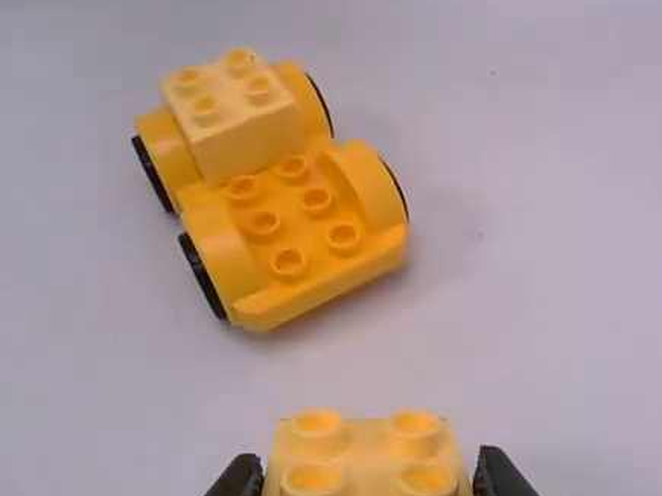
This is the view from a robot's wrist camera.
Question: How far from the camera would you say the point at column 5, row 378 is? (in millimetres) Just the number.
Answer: 172

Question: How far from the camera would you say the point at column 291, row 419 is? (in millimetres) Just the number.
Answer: 100

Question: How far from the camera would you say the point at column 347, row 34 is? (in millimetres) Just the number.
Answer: 261

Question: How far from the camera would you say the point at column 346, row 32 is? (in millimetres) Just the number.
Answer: 262

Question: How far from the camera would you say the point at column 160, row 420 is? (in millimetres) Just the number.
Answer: 158

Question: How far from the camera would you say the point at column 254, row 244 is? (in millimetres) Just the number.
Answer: 163

